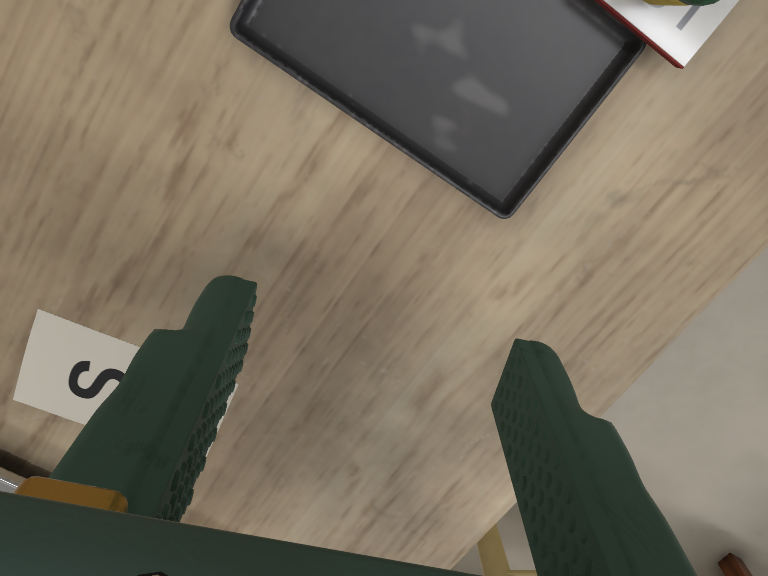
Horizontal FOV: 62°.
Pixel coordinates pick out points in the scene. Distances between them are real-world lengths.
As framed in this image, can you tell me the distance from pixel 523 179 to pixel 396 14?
0.224 feet

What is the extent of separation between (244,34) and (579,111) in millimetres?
110

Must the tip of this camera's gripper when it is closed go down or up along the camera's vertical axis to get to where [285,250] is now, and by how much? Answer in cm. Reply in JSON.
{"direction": "up", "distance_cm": 2.7}

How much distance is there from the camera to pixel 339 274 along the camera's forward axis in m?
0.236

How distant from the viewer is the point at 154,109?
0.692 ft

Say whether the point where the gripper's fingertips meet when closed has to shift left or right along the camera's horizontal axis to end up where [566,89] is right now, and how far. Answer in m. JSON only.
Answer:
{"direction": "right", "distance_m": 0.060}

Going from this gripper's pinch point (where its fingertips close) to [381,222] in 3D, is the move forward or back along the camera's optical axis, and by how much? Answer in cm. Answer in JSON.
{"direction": "forward", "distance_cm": 7.6}

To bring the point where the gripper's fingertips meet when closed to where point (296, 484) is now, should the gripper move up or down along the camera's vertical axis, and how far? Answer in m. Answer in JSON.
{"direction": "down", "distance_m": 0.072}

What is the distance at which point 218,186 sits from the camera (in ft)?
0.728

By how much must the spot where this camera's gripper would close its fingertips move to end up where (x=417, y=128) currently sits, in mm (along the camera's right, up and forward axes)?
(12, 67, 59)

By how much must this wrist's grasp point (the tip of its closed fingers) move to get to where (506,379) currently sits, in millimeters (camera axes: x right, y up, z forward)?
(30, -8, -3)

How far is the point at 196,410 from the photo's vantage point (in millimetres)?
98

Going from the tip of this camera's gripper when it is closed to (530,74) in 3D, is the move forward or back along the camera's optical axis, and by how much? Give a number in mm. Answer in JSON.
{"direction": "forward", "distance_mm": 53}

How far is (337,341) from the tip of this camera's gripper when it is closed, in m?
0.097

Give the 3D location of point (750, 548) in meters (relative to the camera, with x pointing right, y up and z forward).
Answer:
(0.857, -0.609, 1.486)

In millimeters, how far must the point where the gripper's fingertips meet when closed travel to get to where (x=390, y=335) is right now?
95

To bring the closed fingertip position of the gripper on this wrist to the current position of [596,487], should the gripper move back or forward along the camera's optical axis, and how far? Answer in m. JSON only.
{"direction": "back", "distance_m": 0.048}

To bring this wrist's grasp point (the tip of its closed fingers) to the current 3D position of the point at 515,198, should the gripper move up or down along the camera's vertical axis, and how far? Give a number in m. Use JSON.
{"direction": "up", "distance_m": 0.045}

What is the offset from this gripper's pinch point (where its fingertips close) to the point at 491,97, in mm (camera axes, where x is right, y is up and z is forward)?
(36, 76, 55)

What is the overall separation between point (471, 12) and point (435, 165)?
1.90 inches
